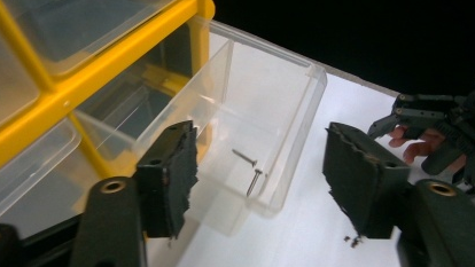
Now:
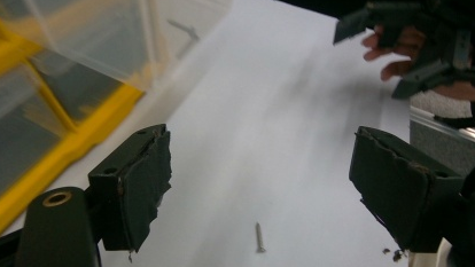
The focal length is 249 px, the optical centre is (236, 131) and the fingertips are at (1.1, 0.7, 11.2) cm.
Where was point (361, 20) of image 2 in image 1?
[392, 125]
